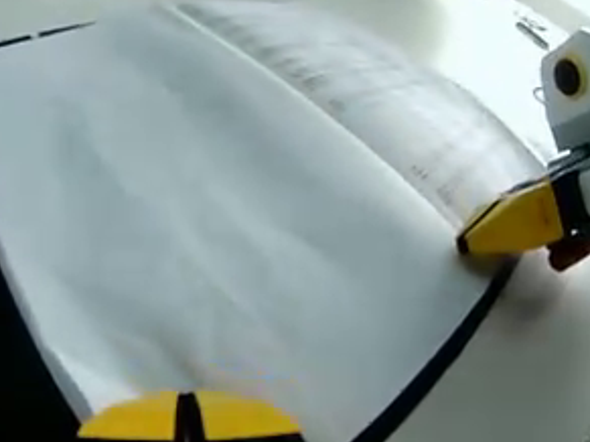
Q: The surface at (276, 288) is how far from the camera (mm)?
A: About 158 millimetres
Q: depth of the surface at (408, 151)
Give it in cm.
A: About 24.2 centimetres
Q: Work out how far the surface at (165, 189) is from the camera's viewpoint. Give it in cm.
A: About 17.5 centimetres
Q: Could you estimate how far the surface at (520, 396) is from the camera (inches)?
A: About 6.4 inches
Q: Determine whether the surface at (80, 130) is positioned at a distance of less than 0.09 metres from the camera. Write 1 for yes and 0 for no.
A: 0
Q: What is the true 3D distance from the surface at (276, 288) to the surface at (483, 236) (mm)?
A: About 95 millimetres
